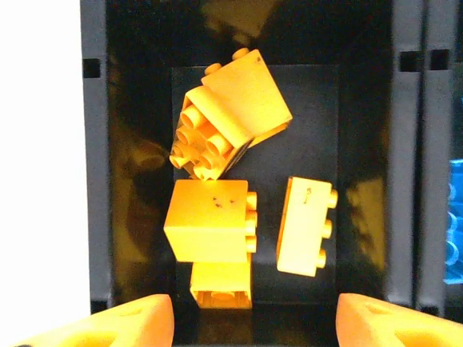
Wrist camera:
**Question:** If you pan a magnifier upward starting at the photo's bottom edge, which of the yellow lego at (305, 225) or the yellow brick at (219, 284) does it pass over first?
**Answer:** the yellow brick

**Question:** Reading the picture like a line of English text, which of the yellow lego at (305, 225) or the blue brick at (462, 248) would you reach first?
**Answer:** the yellow lego

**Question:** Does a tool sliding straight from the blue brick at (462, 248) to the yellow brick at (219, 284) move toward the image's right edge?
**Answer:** no

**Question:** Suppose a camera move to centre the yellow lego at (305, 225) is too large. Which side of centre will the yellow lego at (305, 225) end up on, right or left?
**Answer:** left

